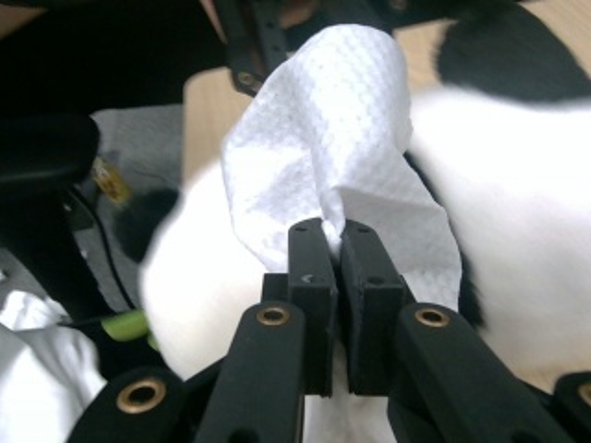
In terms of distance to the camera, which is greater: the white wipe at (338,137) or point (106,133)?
point (106,133)
